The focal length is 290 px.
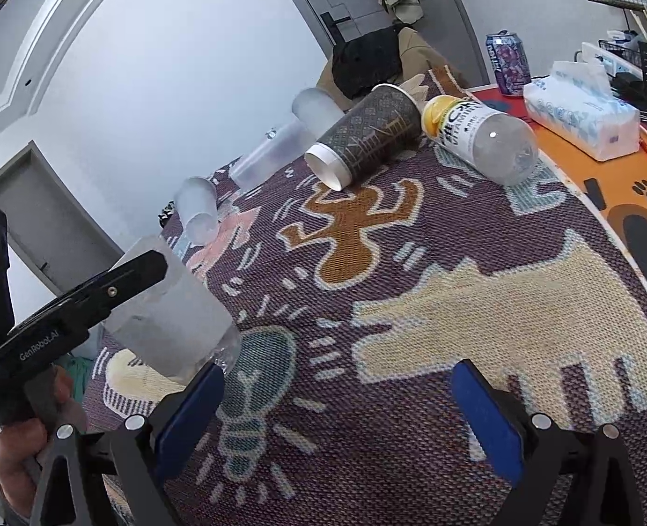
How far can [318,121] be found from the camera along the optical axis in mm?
419

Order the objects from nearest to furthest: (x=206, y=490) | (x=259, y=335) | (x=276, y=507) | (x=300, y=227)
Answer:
(x=276, y=507) → (x=206, y=490) → (x=259, y=335) → (x=300, y=227)

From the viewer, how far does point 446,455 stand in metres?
0.107

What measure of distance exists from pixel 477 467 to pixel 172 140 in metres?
2.270

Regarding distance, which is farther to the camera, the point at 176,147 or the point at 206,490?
the point at 176,147

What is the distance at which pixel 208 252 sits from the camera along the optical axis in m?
0.403

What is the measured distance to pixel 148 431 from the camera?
2.45 inches

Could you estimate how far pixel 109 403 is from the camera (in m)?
0.275

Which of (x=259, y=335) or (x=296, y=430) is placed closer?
(x=296, y=430)

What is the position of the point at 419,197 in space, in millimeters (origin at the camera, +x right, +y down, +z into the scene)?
(90, -63, 257)

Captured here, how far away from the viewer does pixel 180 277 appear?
174mm

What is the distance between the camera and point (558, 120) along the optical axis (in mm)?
209

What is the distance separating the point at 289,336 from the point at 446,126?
0.777 ft

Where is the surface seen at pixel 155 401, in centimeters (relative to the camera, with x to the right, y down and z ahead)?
(-17.6, 13.9, 23.5)

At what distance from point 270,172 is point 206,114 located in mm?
1581

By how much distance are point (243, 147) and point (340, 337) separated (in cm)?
192.2

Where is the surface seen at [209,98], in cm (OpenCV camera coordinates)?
(-75.7, -108.8, 155.8)

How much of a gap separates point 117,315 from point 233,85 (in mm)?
1853

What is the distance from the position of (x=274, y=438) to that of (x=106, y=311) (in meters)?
0.127

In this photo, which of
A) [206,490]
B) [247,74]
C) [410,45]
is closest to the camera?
[206,490]

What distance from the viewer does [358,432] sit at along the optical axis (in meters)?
0.139

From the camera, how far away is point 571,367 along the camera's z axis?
0.326 feet

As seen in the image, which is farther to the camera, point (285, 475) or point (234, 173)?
point (234, 173)
